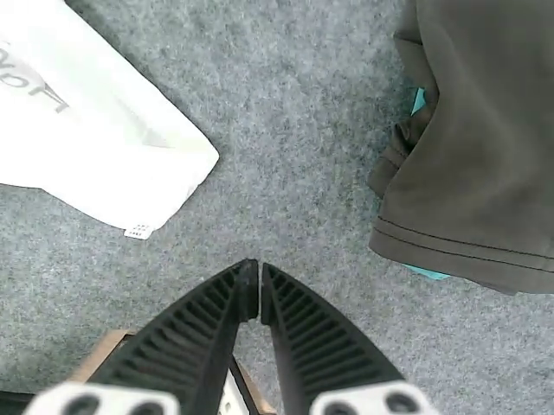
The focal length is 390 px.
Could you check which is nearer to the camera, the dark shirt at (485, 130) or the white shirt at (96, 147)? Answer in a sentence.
Comparing how far the dark shirt at (485, 130) and the white shirt at (96, 147) are from the camera, the nearer is the dark shirt.
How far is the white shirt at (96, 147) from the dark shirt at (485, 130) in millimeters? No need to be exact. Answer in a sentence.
distance from the white shirt at (96, 147) to the dark shirt at (485, 130) is roughly 210 mm
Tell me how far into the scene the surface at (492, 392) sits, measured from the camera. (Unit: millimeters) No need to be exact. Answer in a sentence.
From the lens, the surface at (492, 392) is about 288 mm away.
